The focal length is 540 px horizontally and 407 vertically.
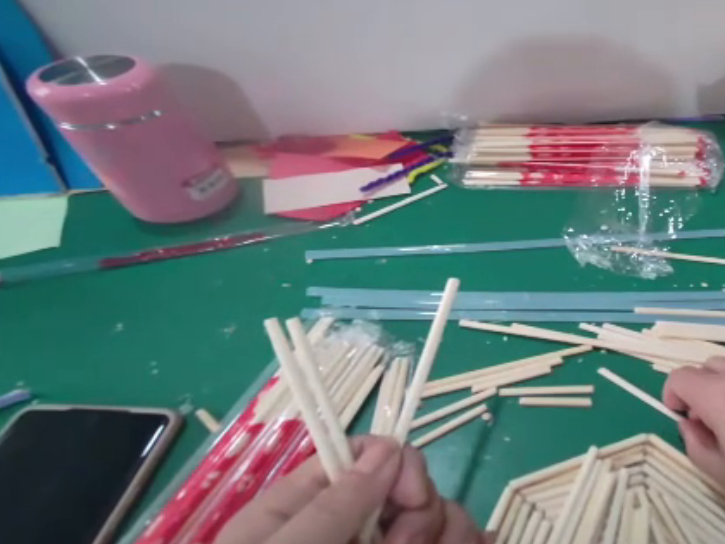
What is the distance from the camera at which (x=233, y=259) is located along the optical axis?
1.386ft

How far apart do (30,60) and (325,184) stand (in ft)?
0.692

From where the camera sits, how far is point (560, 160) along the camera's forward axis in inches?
16.14

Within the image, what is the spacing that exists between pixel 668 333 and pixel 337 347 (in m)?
0.192

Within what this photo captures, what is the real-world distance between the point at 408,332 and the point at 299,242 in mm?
123

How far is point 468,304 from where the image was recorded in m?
0.357

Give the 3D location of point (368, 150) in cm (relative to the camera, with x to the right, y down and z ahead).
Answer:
(0.1, -13.4, 47.1)

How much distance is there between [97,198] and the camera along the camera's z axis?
504 mm

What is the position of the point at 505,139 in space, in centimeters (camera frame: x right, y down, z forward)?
(11.0, -14.0, 42.7)

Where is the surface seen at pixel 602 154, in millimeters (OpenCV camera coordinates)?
(184, -119, 395)

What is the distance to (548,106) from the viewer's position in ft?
1.414

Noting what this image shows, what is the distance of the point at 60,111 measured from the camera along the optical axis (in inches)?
14.41

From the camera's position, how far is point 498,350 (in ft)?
1.091

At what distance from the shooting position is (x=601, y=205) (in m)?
0.371

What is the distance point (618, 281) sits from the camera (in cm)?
34.2
